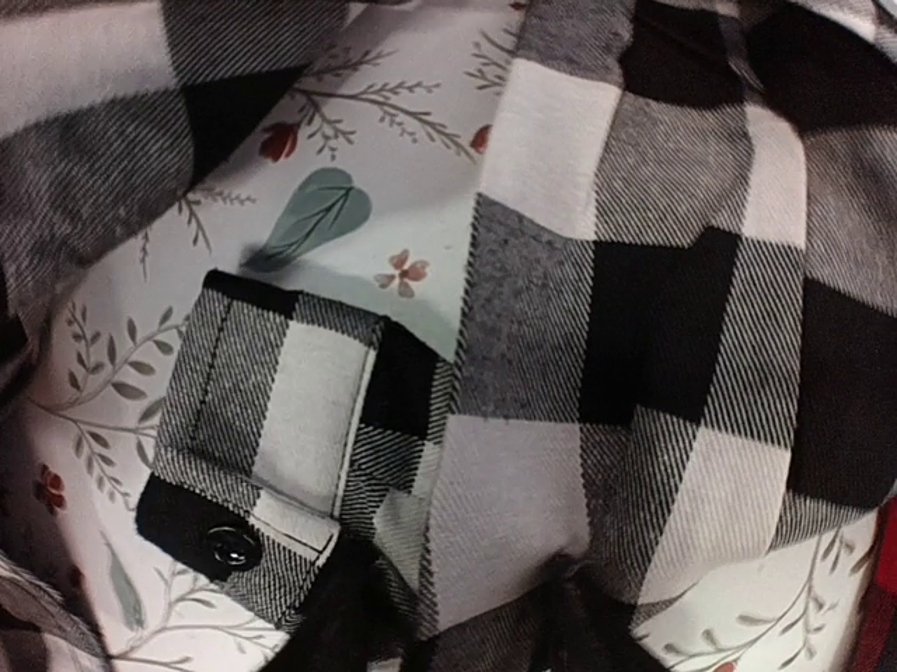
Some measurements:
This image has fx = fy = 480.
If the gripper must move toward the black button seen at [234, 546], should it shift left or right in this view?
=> Left.
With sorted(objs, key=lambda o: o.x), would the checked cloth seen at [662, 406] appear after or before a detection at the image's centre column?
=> After.
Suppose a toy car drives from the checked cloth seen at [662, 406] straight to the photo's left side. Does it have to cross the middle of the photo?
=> Yes.
